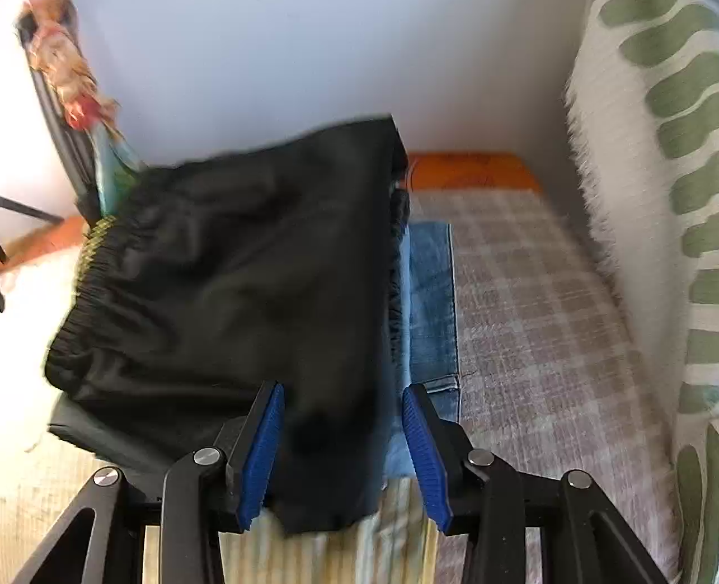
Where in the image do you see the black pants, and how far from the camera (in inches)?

(237,286), 6 inches

